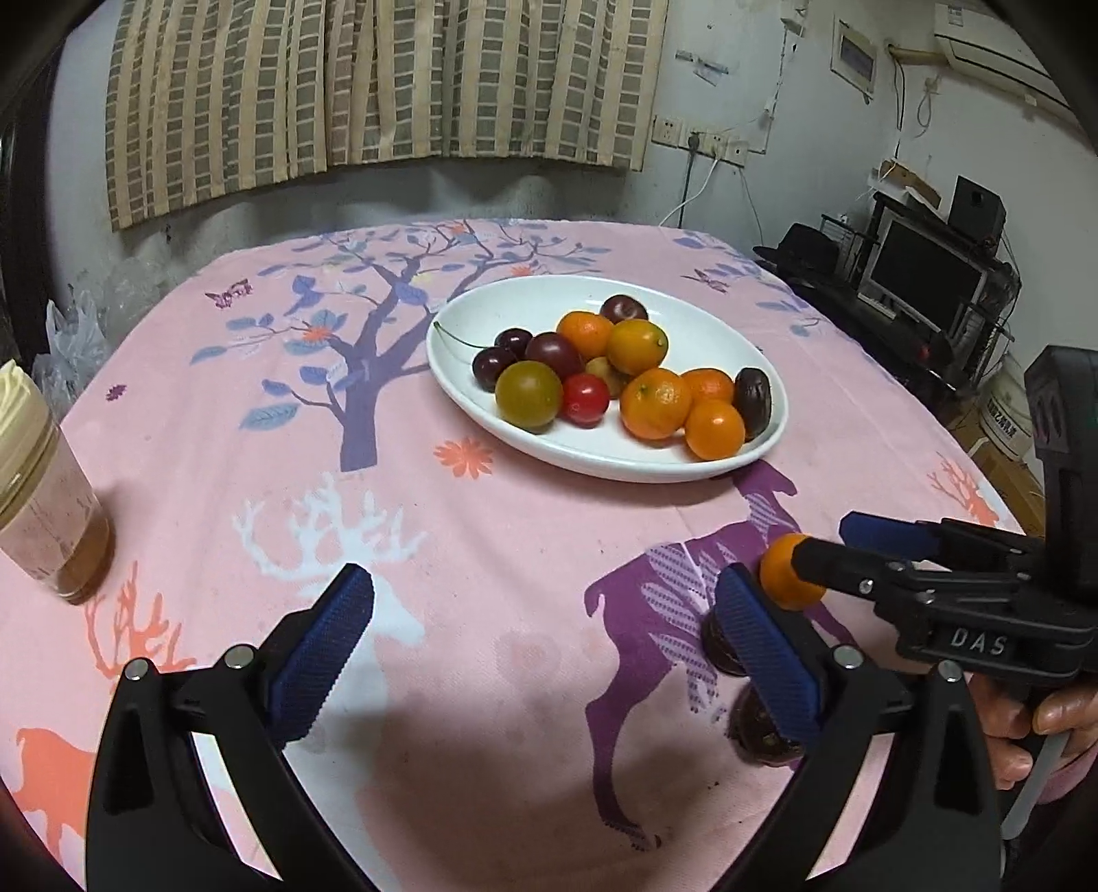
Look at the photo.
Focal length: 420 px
The estimated width of the orange fruit @ (653, 404) is 0.043 meters.
When the small yellow-brown round fruit @ (787, 589) and the white plate @ (532, 302) are compared by distance to the camera, the closer is the small yellow-brown round fruit.
From the viewpoint of this photo, the orange fruit @ (653, 404) is 0.229 meters away.
